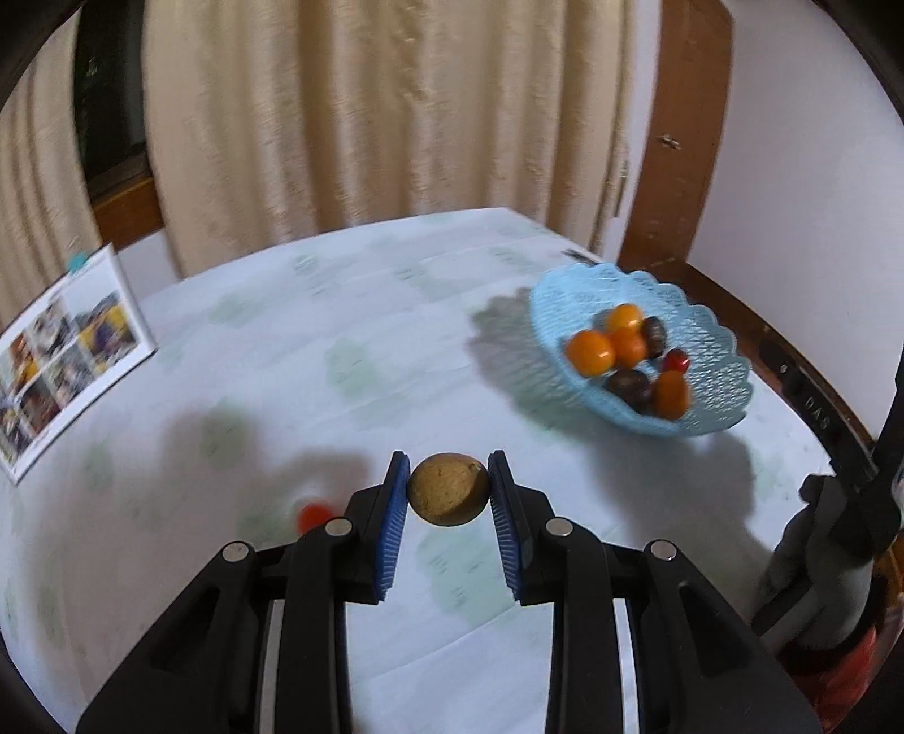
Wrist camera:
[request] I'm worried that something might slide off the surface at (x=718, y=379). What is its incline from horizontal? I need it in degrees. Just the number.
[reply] 49
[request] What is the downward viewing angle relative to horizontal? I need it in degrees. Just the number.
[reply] 44
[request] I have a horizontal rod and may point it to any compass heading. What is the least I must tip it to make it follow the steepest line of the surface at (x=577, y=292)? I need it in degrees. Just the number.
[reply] 54
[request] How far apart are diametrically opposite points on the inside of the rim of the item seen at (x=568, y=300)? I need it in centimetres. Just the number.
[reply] 20.2
